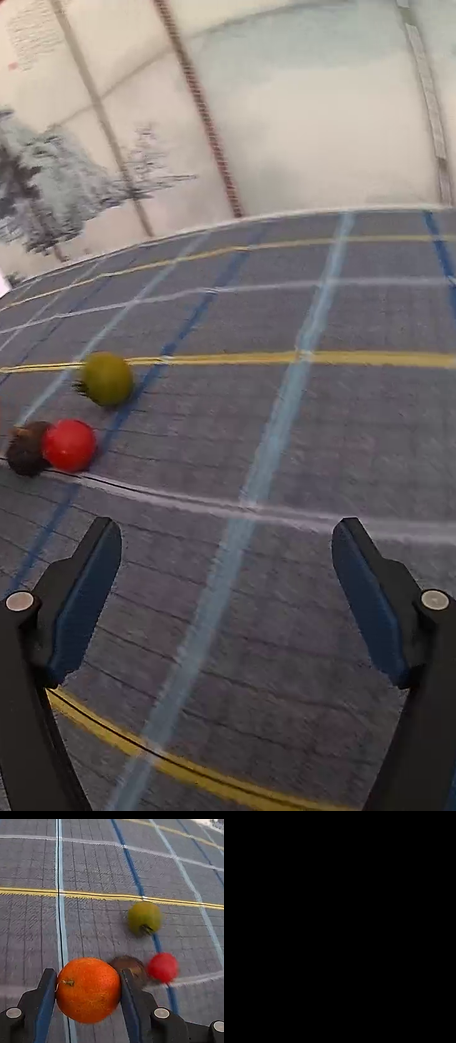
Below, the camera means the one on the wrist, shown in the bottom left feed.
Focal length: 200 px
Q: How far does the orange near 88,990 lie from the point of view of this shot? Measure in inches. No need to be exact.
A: 4
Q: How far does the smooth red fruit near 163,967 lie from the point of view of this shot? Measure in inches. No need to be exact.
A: 7
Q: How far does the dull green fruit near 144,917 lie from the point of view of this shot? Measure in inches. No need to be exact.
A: 8
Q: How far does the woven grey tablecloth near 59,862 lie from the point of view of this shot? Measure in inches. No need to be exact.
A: 10
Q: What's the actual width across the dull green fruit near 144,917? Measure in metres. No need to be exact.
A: 0.04
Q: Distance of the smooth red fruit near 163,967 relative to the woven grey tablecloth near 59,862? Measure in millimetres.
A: 175
